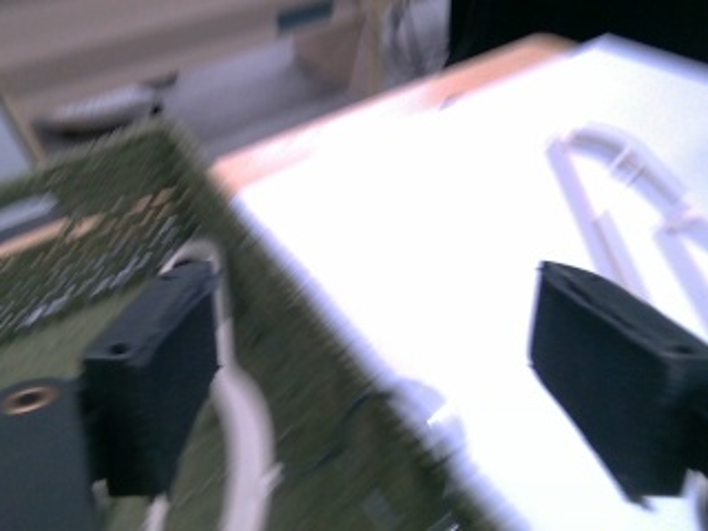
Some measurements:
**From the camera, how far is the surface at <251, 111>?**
71.3 in

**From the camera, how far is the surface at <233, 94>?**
75.8 in

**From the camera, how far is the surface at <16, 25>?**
42.6 in

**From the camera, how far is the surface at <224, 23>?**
53.7 in

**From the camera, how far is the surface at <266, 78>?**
79.2 in

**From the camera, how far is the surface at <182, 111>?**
72.2 in

